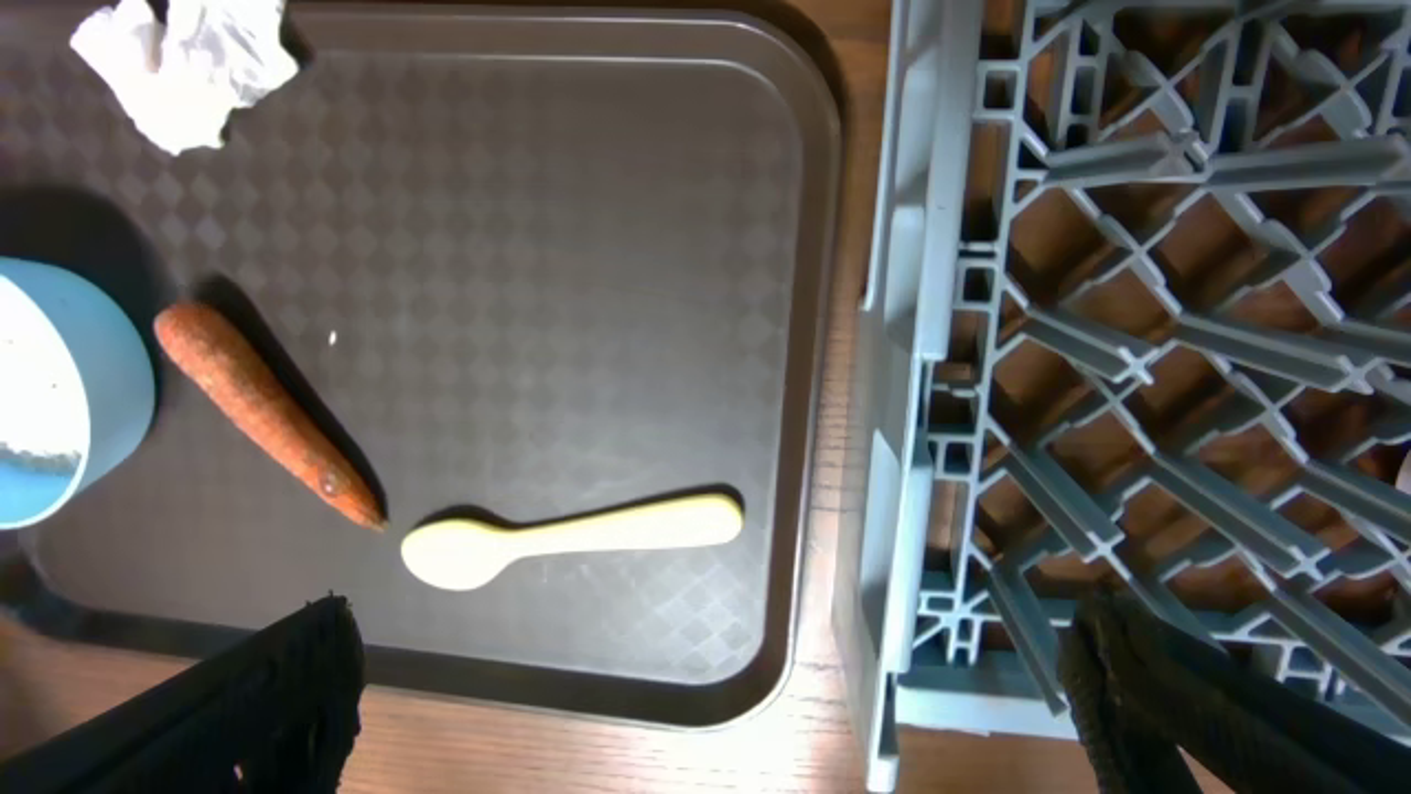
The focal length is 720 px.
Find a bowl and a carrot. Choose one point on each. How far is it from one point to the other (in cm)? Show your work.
Bowl: at (76, 365), depth: about 28.6 cm
Carrot: at (208, 349), depth: about 29.6 cm
Difference in the image plane: about 4.7 cm
Depth difference = 29.6 - 28.6 = 1.0 cm
Distance = sqrt(difference in the image plane^2 + depth difference^2) = sqrt(4.7^2 + 1.0^2) = 4.8 cm
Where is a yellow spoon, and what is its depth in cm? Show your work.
Position in the image: (457, 550)
Edge pixels: (404, 559), (740, 527)
Apparent span = sqrt((740 - 404)^2 + (559 - 527)^2) = 338 px
True span: about 15.7 cm
Depth = focal length * true span / apparent span = 720 * 15.7 / 338 = 33.4 cm
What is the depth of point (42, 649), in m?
0.382
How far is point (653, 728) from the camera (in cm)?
33.3
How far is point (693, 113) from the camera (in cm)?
27.1
